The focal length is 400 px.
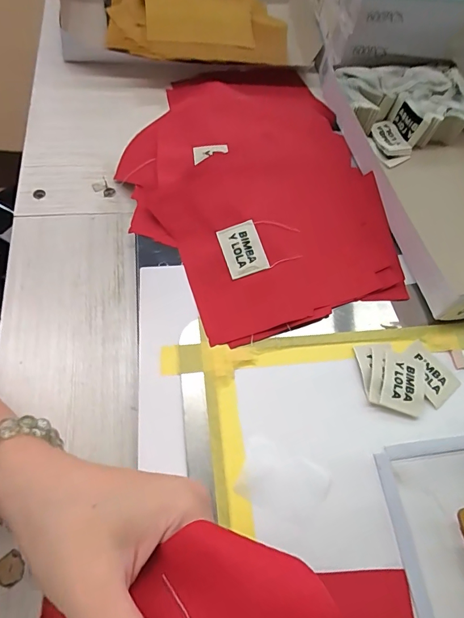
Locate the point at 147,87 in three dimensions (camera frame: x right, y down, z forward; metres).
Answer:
(-0.105, -0.273, 0.497)

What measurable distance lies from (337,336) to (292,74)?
36.9cm

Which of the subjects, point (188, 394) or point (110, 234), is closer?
point (188, 394)

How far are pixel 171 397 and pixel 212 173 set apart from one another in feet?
0.719

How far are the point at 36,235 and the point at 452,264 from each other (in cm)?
42.9

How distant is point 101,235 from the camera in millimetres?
389

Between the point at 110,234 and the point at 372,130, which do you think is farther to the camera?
the point at 372,130

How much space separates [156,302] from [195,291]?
0.035m

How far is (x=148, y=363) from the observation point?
0.315 m

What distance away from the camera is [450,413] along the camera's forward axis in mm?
324

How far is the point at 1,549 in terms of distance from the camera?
0.272 meters

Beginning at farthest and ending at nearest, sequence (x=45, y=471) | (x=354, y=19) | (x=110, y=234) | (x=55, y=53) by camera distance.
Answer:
1. (x=55, y=53)
2. (x=354, y=19)
3. (x=110, y=234)
4. (x=45, y=471)

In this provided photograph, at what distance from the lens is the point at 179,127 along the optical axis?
0.436 metres

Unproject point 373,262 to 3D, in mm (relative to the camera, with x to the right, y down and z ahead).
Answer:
(132, -44, 376)

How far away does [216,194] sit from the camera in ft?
1.250

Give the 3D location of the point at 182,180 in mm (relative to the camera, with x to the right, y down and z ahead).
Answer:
(-48, -124, 389)

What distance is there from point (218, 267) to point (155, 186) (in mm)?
108

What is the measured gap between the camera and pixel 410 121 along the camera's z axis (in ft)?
1.493

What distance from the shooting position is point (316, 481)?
11.67 inches

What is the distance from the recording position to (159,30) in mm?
563

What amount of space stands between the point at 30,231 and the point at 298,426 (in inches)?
12.02

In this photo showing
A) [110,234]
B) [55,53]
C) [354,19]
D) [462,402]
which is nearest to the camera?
[462,402]

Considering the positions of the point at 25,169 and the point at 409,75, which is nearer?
the point at 25,169
